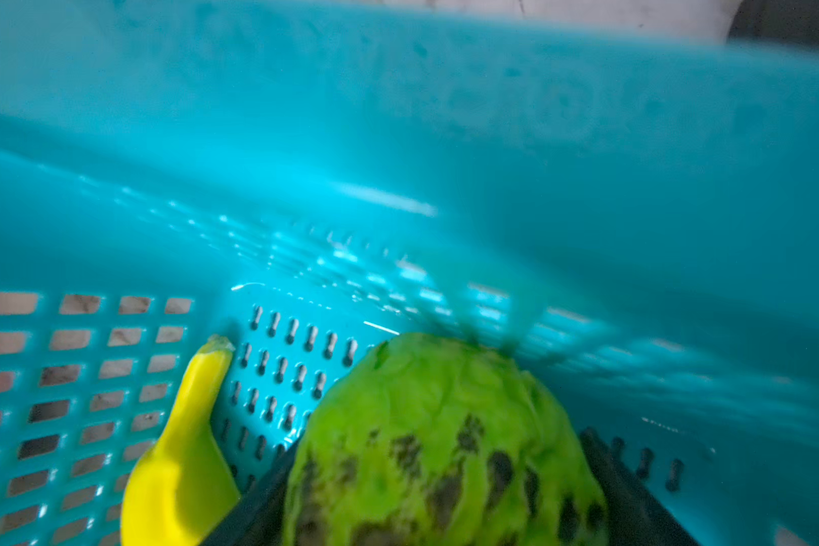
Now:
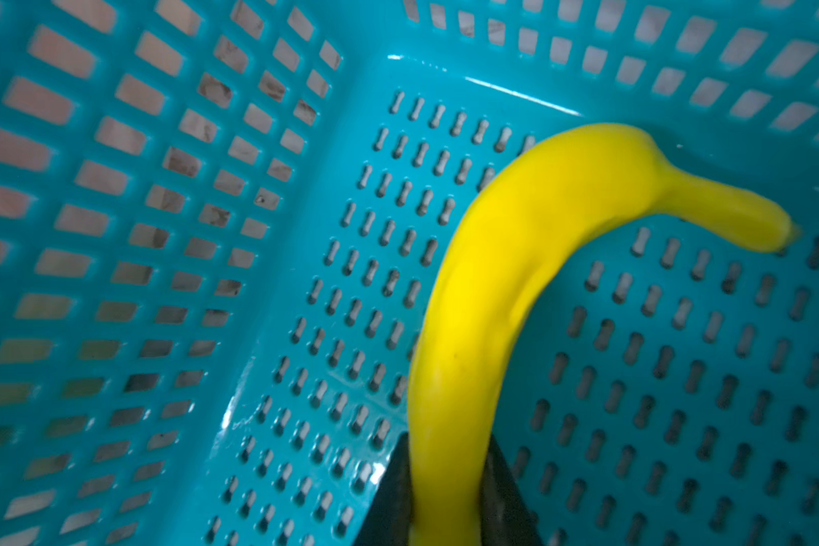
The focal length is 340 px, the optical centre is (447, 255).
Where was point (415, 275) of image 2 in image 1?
hidden
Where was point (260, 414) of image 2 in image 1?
out of view
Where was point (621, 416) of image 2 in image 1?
out of view
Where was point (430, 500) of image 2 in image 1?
out of view
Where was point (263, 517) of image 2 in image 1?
out of view
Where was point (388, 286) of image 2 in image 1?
hidden
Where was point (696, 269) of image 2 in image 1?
hidden
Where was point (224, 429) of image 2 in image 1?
out of view
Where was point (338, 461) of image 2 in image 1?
out of view
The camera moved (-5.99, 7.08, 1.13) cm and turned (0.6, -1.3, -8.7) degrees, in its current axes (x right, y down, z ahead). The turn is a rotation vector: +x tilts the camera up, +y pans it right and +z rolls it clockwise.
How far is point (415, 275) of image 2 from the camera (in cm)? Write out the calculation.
Same point in image 1: hidden, so can't triangulate
Depth by eye ≈ 12.3 cm
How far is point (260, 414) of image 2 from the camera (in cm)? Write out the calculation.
Same point in image 1: out of view, so can't triangulate
Depth by eye ≈ 13.0 cm
